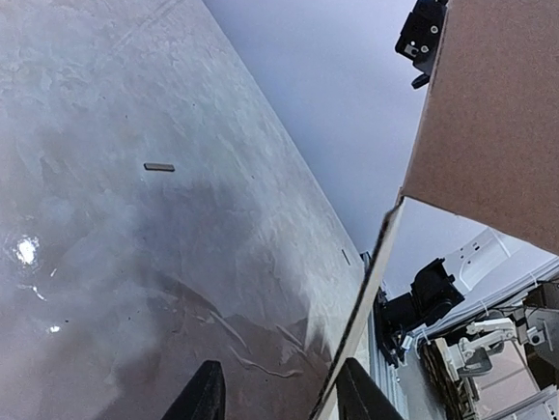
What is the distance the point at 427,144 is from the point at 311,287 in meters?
0.275

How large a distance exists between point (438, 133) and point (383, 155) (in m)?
0.619

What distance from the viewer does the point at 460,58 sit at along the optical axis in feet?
0.334

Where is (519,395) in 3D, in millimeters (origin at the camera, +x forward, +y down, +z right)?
(2677, 2023, 2614)

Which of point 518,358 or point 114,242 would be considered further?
point 518,358

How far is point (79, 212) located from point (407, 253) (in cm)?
75.0

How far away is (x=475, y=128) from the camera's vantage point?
9.9cm

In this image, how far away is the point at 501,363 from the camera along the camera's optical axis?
10.738 ft

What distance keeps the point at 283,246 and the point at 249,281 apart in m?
0.098

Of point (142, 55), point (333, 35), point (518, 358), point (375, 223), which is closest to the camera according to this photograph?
point (142, 55)

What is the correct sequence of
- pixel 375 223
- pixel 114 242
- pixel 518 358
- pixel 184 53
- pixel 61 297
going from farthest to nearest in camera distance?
pixel 518 358 > pixel 375 223 > pixel 184 53 > pixel 114 242 > pixel 61 297

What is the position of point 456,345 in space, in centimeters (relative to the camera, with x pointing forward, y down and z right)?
(128.7, 59.7, 77.8)

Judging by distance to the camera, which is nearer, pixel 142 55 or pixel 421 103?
pixel 142 55

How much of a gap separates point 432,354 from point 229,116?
0.770 metres

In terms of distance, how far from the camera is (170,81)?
0.294m

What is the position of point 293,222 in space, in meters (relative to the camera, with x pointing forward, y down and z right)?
(0.415, 0.015, 0.016)

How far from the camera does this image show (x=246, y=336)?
217 millimetres

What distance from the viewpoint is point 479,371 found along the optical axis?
141.1cm

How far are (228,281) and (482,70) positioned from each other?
19.5 cm

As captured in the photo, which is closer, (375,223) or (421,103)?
(421,103)

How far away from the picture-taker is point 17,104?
0.128 m

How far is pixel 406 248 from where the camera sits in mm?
767

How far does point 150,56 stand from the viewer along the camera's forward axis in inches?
11.06
